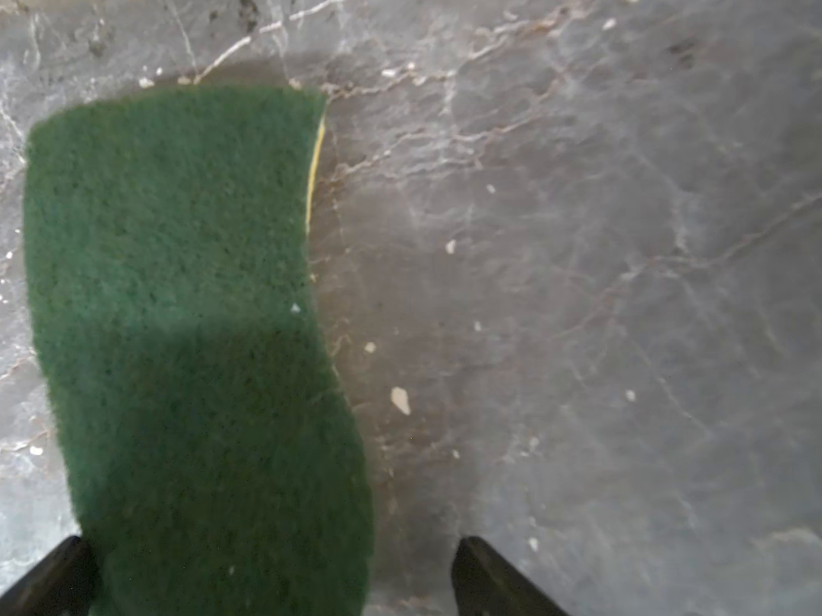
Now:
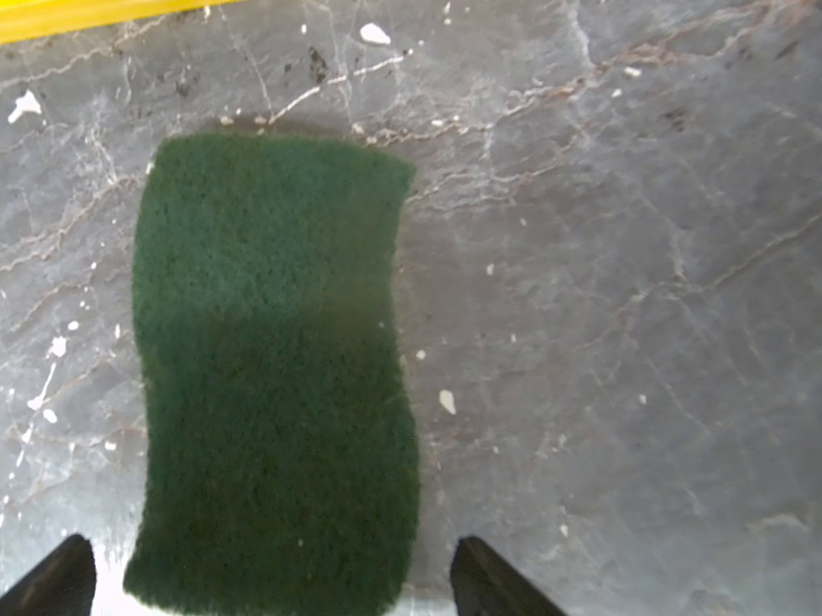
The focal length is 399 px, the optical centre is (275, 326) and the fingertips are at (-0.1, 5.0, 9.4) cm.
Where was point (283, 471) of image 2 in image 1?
[201, 492]
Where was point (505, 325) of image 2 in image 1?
[468, 311]
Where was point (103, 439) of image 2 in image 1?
[29, 443]
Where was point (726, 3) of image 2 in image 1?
out of view
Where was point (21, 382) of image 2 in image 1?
out of view
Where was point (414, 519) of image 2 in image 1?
[368, 531]
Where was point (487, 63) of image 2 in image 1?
out of view
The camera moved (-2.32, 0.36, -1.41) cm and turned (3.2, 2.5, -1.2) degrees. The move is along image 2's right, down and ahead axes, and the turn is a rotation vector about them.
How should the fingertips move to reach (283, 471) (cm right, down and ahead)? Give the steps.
Same point in image 1: (201, 492)
Lens distortion: small
Without the rotation = (201, 492) rotated by (-3.2, -2.5, 1.2) degrees = (177, 519)
Shift in x = 177 - 283 = -106 px
Pixels from centre = 177 - 275 = -98 px
Depth = (focal length * move right - pixels from centre * move ahead) / shift = (399 * (-2.32) - (-98) * (-1.41)) / (-106) = (-925.68 - 138.18) / (-106) = -1063.86 / (-106) = 10.0 cm
Right of the camera ≈ 0.2 cm
Down from the camera ≈ 3.4 cm
Offset = (right, down, depth) - fingertips = (0.2, 3.4, 10.0) - (-0.1, 5.0, 9.4) = (0.3, -1.6, 0.6) cm
Is that point where the fingertips would close? maybe
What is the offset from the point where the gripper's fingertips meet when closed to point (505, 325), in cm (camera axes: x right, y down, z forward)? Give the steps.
Same point in image 1: (468, 311)
Lens distortion: small
Without the rotation = (468, 311) rotated by (-3.2, -2.5, 1.2) degrees = (447, 337)
Shift in x = 447 - 505 = -58 px
Pixels from centre = 447 - 275 = 172 px
Depth = (focal length * move right - pixels from centre * move ahead) / shift = (399 * (-2.32) - 172 * (-1.41)) / (-58) = (-925.68 - (-242.52)) / (-58) = -683.16 / (-58) = 11.8 cm
Right of the camera = (x - centre x) * depth / focal length = (505 - 275) * 11.8 / 399 = 6.8 cm
Down from the camera = (y - centre y) * depth / focal length = (325 - 326) * 11.8 / 399 = 0.0 cm
Offset = (right, down, depth) - fingertips = (6.8, 0.0, 11.8) - (-0.1, 5.0, 9.4) = (6.9, -5.0, 2.4) cm
Is that point where the fingertips would close? no
